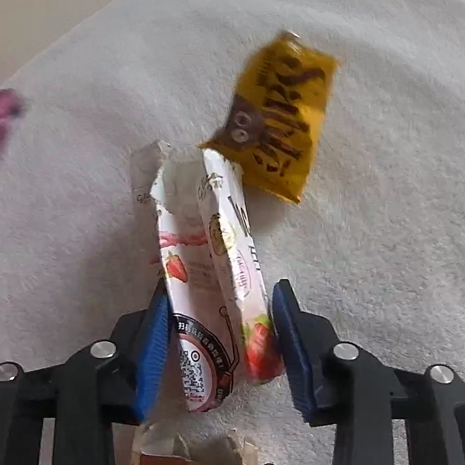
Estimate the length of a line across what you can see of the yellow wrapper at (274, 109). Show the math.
Physical size ≈ 3.9 cm
Edges: (235, 88), (319, 135)
Apparent size = √((319 - 235)² + (135 - 88)²) = 96 px
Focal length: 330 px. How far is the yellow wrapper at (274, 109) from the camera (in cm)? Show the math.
Distance from the camera = focal length × physical size / apparent size = 330 × 3.9 / 96 = 13.4 cm
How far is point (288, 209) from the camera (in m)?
0.145
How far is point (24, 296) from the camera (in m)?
0.170
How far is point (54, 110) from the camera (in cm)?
22.6
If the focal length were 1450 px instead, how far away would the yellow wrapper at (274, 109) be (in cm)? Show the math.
Distance from the camera = focal length × physical size / apparent size = 1450 × 3.9 / 96 = 58.9 cm
